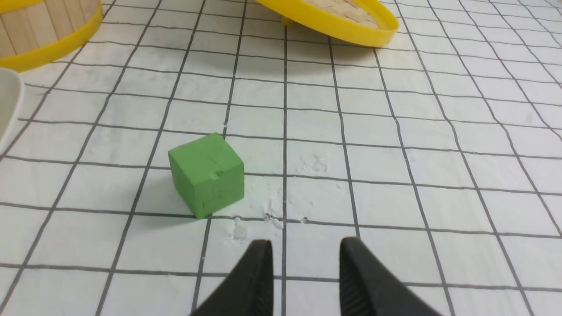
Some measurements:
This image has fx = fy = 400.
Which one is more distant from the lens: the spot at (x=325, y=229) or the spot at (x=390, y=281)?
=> spot at (x=325, y=229)
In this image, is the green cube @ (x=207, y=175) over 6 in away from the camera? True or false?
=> true
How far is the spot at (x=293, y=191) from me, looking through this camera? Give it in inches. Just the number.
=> 10.9
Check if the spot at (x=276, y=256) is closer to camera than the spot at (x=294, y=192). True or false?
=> true
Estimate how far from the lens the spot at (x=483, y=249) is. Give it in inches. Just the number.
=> 10.2
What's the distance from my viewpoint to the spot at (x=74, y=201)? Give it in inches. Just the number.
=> 9.9
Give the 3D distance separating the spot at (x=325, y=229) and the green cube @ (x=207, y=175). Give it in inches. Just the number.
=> 3.3
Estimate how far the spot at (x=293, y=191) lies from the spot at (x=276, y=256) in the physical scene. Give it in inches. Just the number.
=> 2.1
